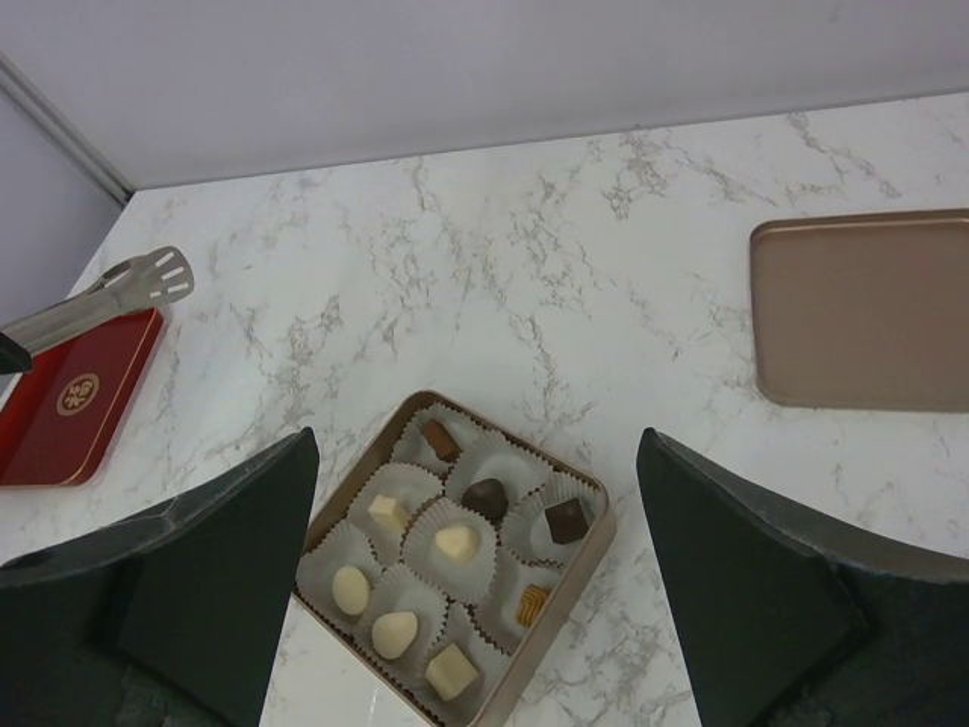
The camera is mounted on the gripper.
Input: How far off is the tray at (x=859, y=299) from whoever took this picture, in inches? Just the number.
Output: 18.7
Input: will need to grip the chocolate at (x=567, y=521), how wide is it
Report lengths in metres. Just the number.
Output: 0.029
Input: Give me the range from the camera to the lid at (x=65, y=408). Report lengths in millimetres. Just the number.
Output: 672
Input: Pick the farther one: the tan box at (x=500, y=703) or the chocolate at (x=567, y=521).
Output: chocolate
